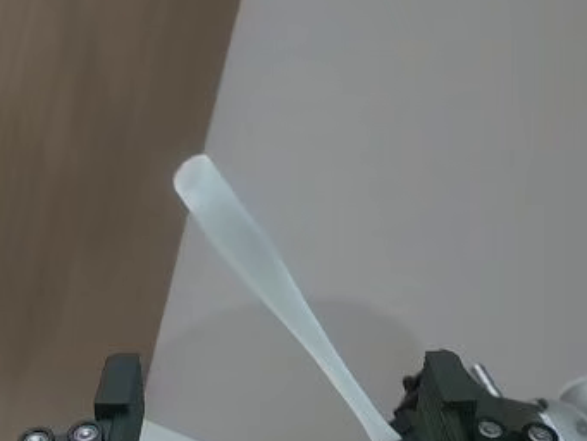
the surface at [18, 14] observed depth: 0.527 metres.
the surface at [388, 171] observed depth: 0.829 metres.
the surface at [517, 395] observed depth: 0.793 metres.
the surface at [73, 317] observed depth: 0.708 metres.
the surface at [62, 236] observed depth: 0.655 metres.
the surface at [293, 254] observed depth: 0.862 metres.
